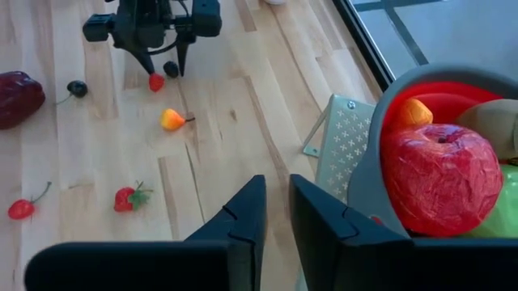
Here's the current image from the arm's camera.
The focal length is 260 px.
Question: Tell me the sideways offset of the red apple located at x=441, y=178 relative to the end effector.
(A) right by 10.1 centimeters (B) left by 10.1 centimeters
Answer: A

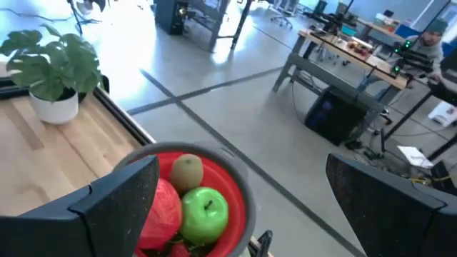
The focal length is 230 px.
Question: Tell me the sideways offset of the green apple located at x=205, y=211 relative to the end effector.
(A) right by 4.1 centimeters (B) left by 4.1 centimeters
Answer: B

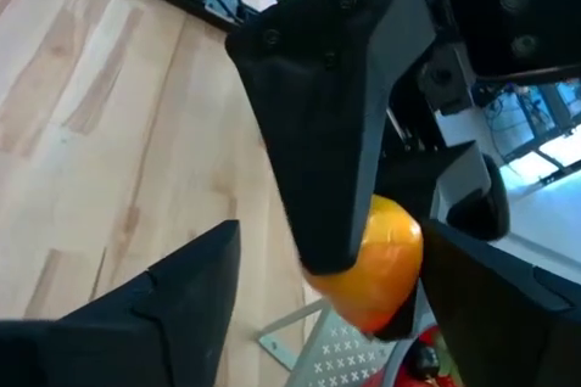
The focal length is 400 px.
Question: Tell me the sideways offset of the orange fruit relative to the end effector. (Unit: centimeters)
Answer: right by 0.6 centimeters

